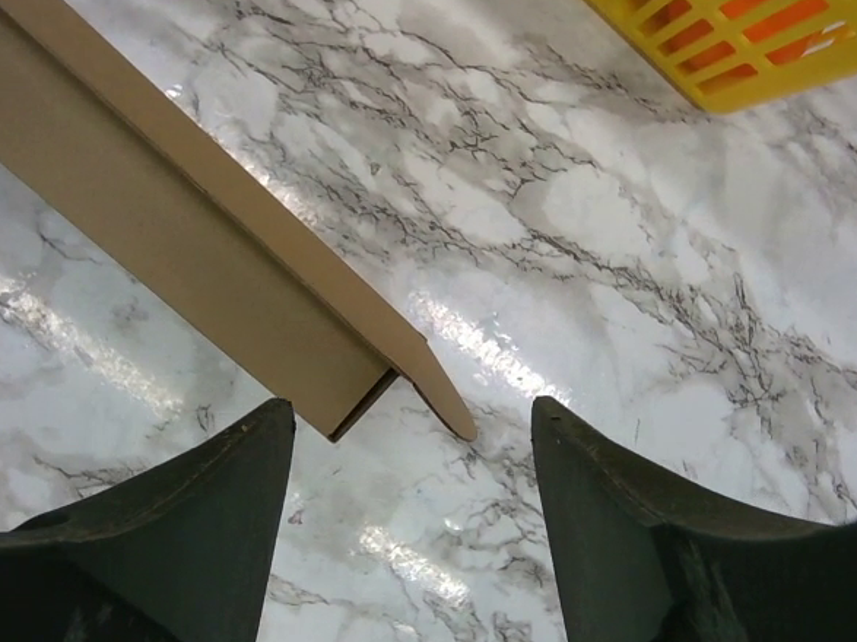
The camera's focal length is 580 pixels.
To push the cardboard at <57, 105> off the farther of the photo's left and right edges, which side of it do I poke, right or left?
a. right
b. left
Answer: b.
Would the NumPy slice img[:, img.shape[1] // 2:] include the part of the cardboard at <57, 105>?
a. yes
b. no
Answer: b.
